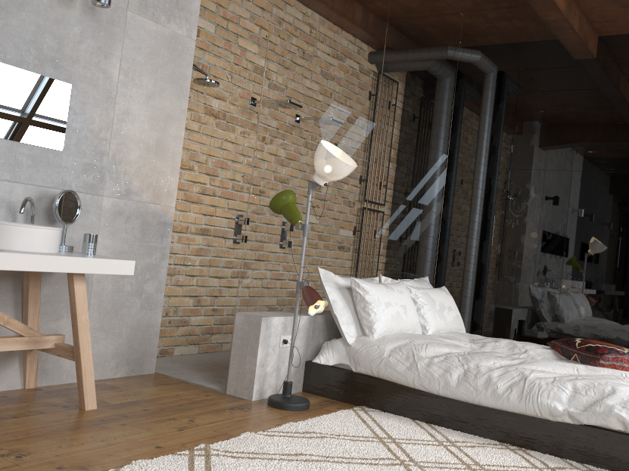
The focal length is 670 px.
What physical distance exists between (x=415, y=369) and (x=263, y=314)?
0.98m

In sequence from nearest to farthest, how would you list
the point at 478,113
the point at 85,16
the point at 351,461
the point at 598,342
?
the point at 351,461, the point at 85,16, the point at 598,342, the point at 478,113

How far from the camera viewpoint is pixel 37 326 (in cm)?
367

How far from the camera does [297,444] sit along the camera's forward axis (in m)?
3.19

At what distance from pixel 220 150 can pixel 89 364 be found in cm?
242

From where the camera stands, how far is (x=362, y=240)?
17.3ft

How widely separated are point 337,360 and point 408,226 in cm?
197

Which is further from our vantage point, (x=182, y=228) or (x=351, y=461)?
(x=182, y=228)

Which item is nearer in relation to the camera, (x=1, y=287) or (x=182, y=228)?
(x=1, y=287)

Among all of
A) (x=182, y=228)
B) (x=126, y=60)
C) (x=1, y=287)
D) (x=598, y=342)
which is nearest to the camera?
(x=1, y=287)

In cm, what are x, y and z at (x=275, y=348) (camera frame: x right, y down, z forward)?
(-24, 69, 413)

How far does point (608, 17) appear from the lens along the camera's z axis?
610 centimetres

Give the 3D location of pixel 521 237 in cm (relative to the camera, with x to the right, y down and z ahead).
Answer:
(213, 2, 688)

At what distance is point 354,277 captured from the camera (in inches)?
185

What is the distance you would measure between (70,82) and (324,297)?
7.35 feet

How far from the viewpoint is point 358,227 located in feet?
17.1

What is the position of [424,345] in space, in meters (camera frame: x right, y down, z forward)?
(0.69, 0.69, 4.20)

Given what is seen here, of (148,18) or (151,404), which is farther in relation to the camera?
(148,18)

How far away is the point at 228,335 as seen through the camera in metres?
5.66

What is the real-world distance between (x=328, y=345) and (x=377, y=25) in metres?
2.53

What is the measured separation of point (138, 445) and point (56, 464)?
0.40m

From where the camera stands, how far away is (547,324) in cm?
666

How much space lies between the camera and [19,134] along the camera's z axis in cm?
354
